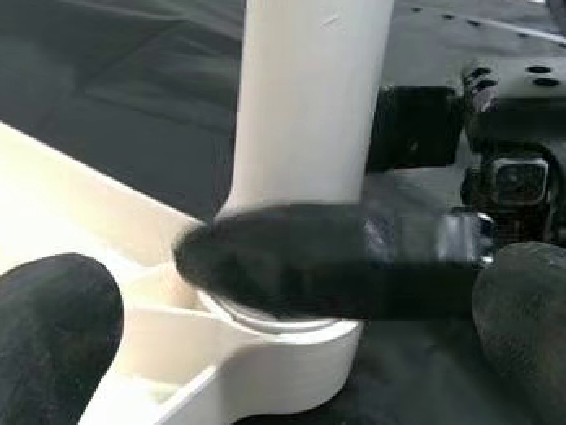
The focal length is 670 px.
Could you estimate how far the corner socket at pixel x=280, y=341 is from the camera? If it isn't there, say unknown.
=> 6.4 inches
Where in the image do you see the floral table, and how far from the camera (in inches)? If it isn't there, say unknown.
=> unknown
